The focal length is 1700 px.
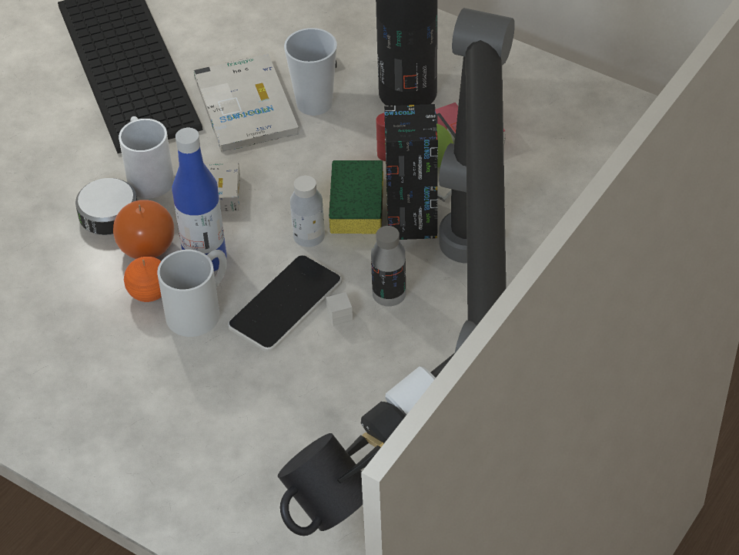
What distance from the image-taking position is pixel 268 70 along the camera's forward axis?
257.1 centimetres

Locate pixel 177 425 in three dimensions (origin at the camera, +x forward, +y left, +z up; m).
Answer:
(2.154, 0.243, -0.187)

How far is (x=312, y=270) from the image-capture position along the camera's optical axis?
2310 millimetres

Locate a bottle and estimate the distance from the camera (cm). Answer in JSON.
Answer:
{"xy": [307, 213], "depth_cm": 229.8}

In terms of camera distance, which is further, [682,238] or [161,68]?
[161,68]

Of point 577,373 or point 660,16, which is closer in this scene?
point 577,373

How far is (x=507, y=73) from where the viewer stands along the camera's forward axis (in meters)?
2.573

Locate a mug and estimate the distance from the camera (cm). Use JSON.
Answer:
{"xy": [191, 290], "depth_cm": 218.2}

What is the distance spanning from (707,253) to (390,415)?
2.173 feet

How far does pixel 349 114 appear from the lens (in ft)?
8.278

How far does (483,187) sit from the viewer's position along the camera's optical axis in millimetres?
2019

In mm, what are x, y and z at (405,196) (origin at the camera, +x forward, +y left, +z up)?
(2289, -48, 108)

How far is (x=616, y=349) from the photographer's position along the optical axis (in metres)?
2.136

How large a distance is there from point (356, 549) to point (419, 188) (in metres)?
0.517

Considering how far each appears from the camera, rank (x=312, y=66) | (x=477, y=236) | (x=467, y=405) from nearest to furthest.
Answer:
1. (x=467, y=405)
2. (x=477, y=236)
3. (x=312, y=66)

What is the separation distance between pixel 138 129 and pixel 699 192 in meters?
0.790

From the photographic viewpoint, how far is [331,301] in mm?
2247

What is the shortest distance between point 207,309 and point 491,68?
488mm

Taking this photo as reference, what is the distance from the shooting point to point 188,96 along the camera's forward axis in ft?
8.333
